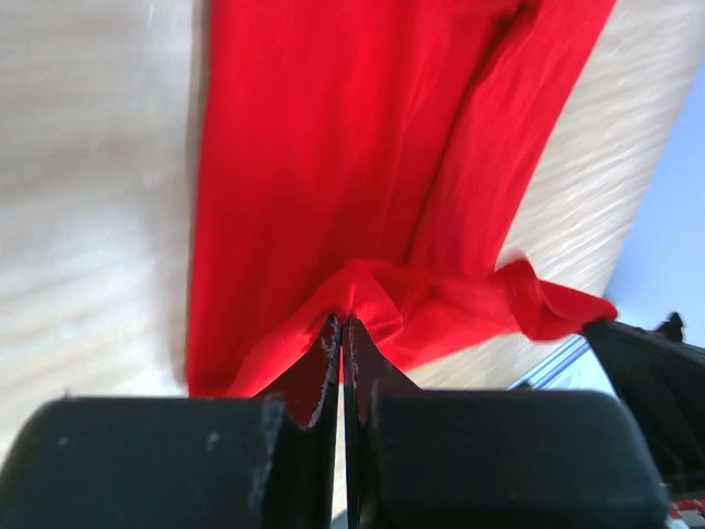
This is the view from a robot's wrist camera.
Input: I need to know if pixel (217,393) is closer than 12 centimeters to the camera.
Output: No
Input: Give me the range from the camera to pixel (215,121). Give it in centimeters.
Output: 16.6 centimeters
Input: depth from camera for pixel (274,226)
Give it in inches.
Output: 8.1 inches
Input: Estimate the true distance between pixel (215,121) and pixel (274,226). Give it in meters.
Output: 0.056 meters
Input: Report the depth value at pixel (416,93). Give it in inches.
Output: 8.6 inches
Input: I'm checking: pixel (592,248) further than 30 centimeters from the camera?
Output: Yes
